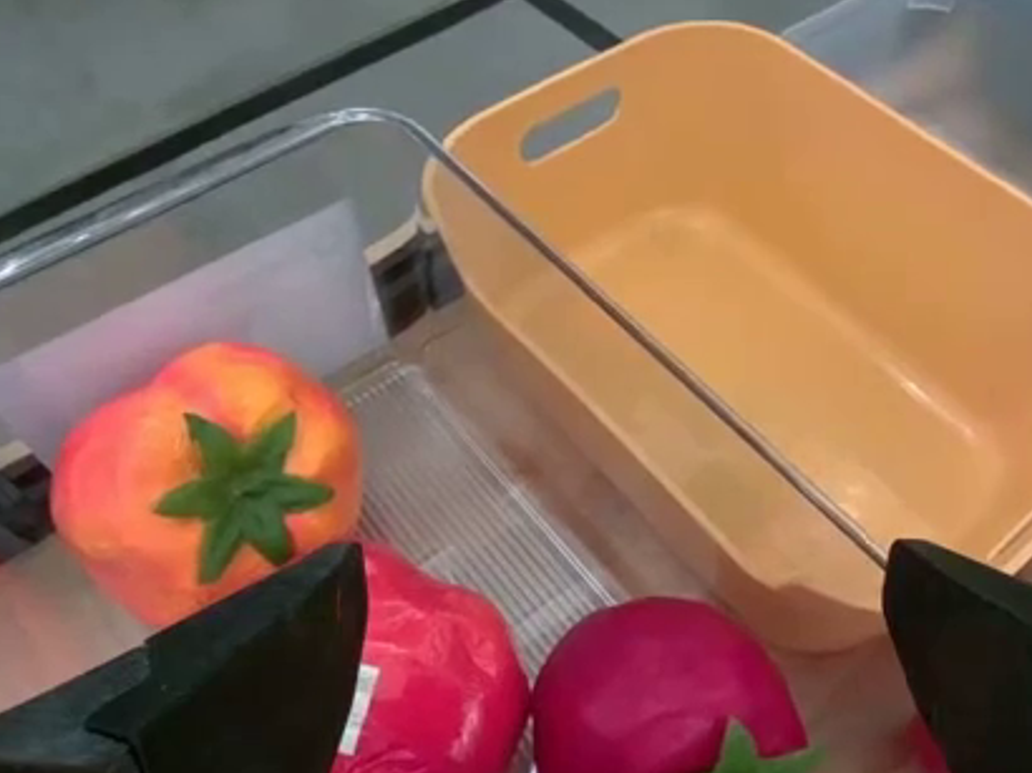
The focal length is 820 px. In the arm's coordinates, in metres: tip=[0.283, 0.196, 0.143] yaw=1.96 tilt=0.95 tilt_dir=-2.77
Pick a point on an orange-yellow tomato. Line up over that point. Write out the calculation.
Orange-yellow tomato: pixel (232, 436)
Spot straight below the gripper: (588, 744)
Error right in the image ≈ -0.090 m
Error up in the image ≈ 0.073 m
Image right, in the arm's axes = (cos(yaw), sin(yaw)) = (cos(1.96), sin(1.96)) = (-0.379, 0.925)
Image up, in the arm's axes = (-sin(yaw), cos(yaw)) = (-0.925, -0.379)
Move = error right × image right + error up × image up = -0.090 × (-0.379, 0.925) + 0.073 × (-0.925, -0.379) = (-0.033, -0.111) m
New position = tip + move = (0.283, 0.196) + (-0.033, -0.111) = (0.250, 0.085) m
Distance to move = √((-0.033)² + (-0.111)²) = 0.116 m
Already lined up (within 0.02 m)? 0.116 ≥ 0.02, so no
